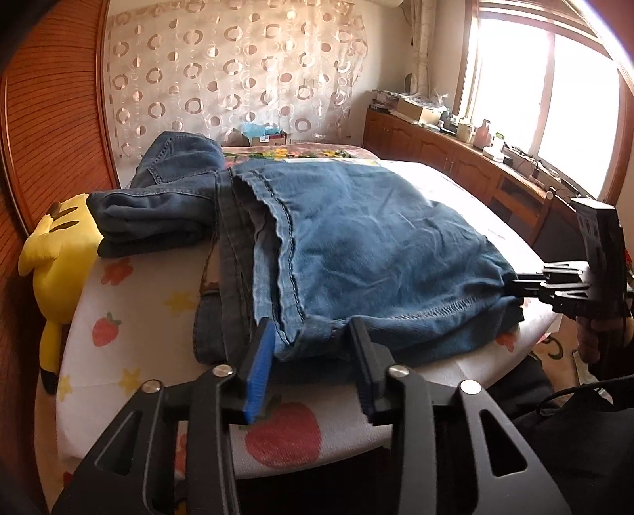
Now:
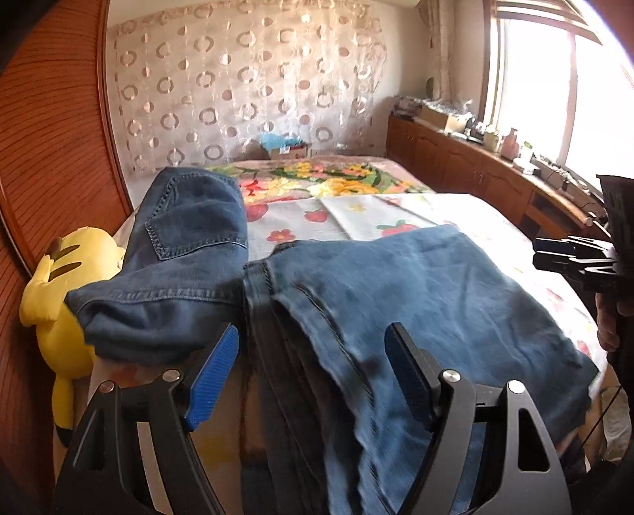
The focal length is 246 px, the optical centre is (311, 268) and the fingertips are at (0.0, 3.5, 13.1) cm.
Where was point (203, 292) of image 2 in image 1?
[190, 191]
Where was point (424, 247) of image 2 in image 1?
[350, 173]
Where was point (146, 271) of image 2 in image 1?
[149, 187]
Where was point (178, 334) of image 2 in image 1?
[170, 208]
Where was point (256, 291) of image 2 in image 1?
[223, 180]
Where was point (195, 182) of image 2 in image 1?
[187, 141]
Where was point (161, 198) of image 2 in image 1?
[160, 152]
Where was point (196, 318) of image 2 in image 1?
[184, 202]
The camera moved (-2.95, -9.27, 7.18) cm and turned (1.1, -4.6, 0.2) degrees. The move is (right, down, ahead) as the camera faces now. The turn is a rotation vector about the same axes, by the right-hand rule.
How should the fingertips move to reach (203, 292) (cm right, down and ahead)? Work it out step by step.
In image 1: (190, 191)
Lens distortion: too large to triangulate
Depth ≈ 16.5 cm
Right of the camera ≈ -7.8 cm
Down from the camera ≈ 1.7 cm
From the fingertips = (right, down, depth) − fingertips = (-7.8, 1.7, 16.5) − (0.0, 3.5, 13.1) = (-7.8, -1.8, 3.4) cm
Between the fingers? no
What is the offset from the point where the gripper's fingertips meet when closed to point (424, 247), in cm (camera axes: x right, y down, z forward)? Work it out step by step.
In image 1: (350, 173)
Lens distortion: too large to triangulate
Depth ≈ 22.2 cm
Right of the camera ≈ 11.0 cm
Down from the camera ≈ -2.0 cm
From the fingertips = (right, down, depth) − fingertips = (11.0, -2.0, 22.2) − (0.0, 3.5, 13.1) = (11.0, -5.5, 9.1) cm
Between the fingers? no
